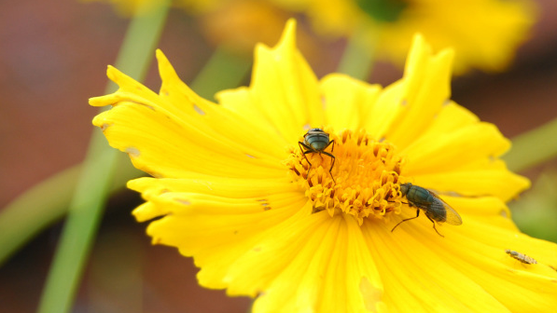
The distance between the camera and the yellow petal located at column 183, row 130 comes out to 10.4cm.
The distance between the camera and the yellow flower located at column 343, row 209 comes out to 11.1cm.
The distance between the camera and the flower center located at column 350, row 175 comes out to 11.2cm.
The distance between the camera and the green-bodied fly located at column 428, row 207 comes out to 10.9cm.
The real-world width of the flower center located at column 350, row 175 is close to 1.2cm.
The yellow flower located at column 343, row 209 and the yellow petal located at column 183, row 130 sit about 1.9cm from each other.
